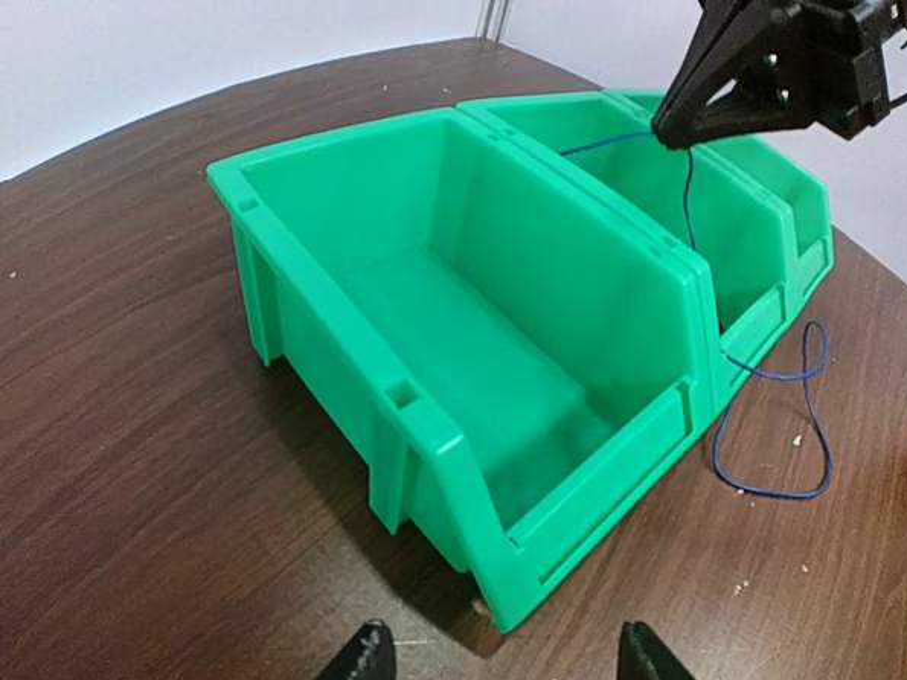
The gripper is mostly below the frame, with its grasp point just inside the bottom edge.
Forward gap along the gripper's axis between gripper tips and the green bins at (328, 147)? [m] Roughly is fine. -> I'd say 0.14 meters.
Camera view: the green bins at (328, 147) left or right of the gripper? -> From what I can see, left.
